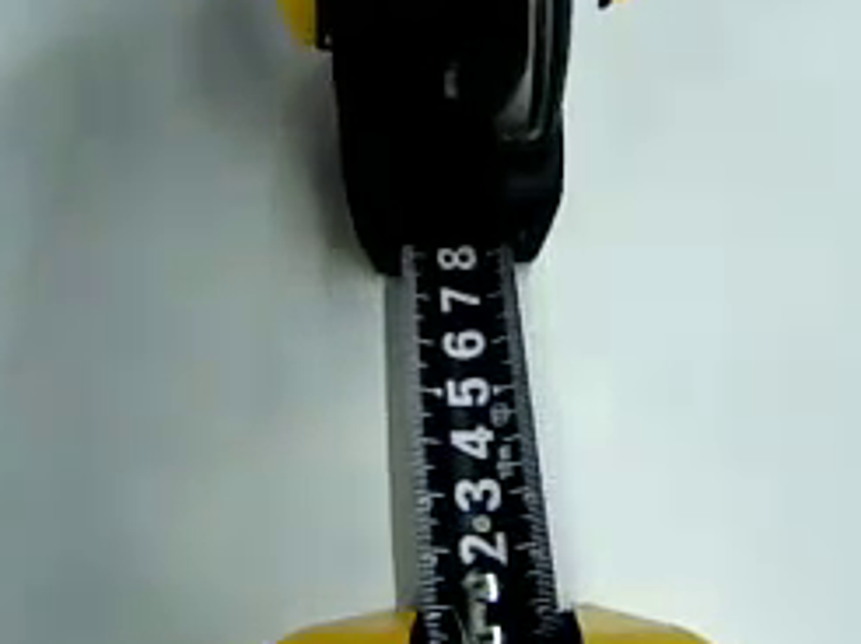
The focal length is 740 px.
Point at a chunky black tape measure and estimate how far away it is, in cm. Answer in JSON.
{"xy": [488, 596], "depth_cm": 11.5}
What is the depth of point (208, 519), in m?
0.133
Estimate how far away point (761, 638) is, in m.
0.124
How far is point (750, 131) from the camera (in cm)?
19.3
